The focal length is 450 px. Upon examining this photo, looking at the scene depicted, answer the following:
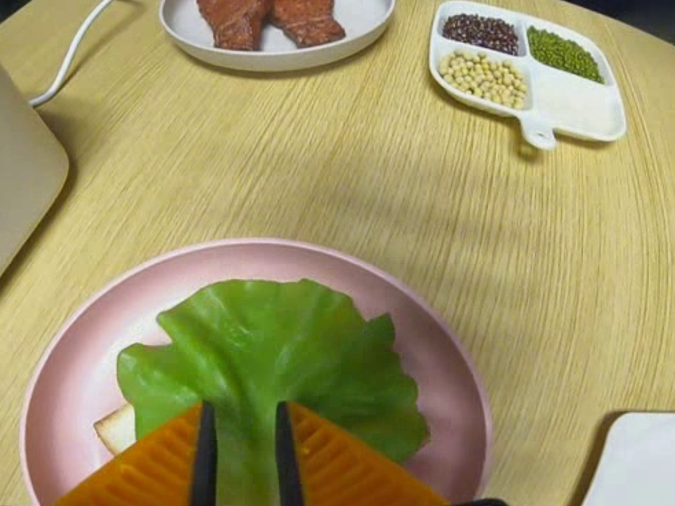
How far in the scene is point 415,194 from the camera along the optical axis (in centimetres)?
26.8

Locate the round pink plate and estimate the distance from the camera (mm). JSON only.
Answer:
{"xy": [66, 374], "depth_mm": 179}

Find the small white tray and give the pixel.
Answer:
(650, 491)

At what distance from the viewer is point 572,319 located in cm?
23.0

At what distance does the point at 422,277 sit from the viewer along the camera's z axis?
0.793 feet

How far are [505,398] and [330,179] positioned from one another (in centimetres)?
17.5

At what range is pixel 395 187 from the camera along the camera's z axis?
27.0 cm

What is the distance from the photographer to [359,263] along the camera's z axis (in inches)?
8.00

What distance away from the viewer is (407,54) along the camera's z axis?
1.102 ft

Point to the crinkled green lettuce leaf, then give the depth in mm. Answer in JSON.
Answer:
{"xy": [272, 354], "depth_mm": 167}

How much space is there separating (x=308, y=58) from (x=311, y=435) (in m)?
0.28

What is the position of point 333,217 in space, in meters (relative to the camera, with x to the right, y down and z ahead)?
(-0.002, -0.023, 0.259)

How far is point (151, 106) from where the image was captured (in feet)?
0.99

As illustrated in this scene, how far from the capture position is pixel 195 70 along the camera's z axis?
324 millimetres

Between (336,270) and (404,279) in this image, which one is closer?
(336,270)

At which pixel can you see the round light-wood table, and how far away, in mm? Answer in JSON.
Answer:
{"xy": [314, 168], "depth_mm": 276}

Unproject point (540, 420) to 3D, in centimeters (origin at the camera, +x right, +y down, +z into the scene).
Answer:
(11.0, 9.8, 20.3)

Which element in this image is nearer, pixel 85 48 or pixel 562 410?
pixel 562 410

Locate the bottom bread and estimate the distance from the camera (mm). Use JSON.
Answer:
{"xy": [116, 428], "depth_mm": 170}

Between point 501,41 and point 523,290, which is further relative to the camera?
point 501,41

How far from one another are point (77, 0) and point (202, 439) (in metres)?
0.58

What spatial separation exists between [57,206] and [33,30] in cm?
33.0
